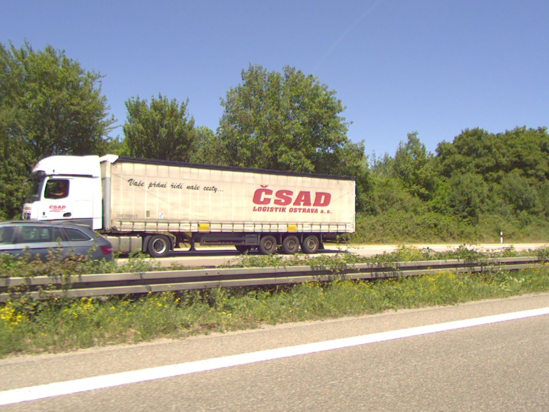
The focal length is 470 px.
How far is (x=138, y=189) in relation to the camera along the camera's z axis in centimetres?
1877

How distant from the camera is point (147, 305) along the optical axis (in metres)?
6.69

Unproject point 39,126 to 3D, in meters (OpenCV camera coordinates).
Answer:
(-13.94, -4.56, 26.63)

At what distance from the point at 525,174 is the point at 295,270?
64160 mm

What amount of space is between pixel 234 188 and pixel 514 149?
5420 cm

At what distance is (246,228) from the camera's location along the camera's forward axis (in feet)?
72.5

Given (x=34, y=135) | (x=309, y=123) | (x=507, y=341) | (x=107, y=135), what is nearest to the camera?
(x=507, y=341)

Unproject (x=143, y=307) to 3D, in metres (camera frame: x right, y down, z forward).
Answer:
(-1.85, 1.37, 6.42)

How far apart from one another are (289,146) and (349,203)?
14.5 m

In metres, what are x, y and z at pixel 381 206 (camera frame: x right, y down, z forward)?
(10.14, 0.07, 46.43)

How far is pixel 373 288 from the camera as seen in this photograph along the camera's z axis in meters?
9.36

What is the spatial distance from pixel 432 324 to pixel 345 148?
35.5 m

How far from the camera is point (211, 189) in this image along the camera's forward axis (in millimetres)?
20941

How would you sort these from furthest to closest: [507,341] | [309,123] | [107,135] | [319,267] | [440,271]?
[309,123] → [107,135] → [440,271] → [319,267] → [507,341]

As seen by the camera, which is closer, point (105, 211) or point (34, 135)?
point (105, 211)

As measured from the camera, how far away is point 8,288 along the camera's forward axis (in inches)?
224

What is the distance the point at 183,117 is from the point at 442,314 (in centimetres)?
2714

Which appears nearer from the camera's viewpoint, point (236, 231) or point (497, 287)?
point (497, 287)

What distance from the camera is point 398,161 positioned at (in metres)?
55.2

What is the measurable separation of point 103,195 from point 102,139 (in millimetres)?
15523

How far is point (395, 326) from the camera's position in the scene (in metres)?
6.80

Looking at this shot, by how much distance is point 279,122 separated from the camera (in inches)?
1533

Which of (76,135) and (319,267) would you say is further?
(76,135)
